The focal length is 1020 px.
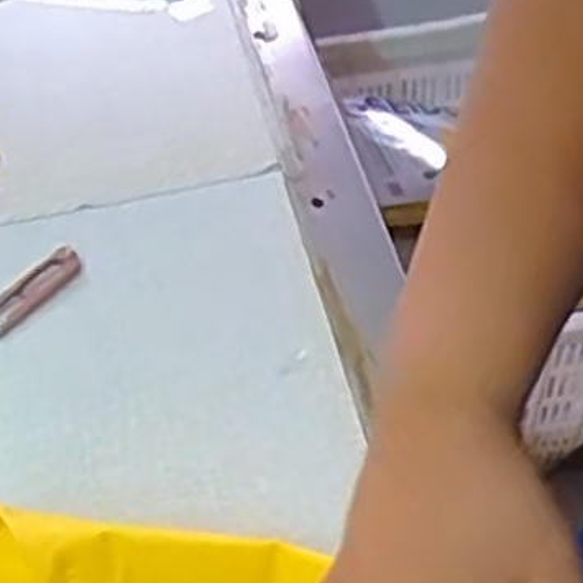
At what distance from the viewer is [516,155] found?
390 millimetres

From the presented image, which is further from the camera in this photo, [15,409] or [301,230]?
[301,230]

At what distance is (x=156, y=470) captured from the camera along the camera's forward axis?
1.685 feet

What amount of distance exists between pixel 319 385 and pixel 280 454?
0.155 ft

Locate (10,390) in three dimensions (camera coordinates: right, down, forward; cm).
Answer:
(-15.7, 5.5, 55.7)

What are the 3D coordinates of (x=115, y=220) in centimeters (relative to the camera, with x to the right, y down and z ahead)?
(-11.2, -4.4, 64.3)

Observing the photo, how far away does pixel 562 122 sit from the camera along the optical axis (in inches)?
15.19

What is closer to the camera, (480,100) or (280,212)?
(480,100)

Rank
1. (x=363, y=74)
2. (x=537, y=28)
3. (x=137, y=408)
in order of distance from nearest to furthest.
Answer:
(x=537, y=28) → (x=137, y=408) → (x=363, y=74)

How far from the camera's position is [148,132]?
2.337 feet

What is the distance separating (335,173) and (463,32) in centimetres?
104.1

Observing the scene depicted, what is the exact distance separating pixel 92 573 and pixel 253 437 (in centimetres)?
12.8

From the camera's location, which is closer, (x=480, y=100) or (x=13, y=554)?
(x=480, y=100)

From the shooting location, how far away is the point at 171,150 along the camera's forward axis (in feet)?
2.271

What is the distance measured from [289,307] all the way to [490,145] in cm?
21.7

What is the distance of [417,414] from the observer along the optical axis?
0.385m

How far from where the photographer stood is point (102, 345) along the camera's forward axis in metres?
0.570

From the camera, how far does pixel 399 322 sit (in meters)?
0.398

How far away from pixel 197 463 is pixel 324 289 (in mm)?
135

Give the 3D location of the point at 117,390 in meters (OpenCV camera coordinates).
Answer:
(-0.095, 0.054, 0.549)

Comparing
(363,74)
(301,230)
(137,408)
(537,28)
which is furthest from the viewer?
(363,74)

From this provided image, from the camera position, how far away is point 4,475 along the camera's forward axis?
0.517m

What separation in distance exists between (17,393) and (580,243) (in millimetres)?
315
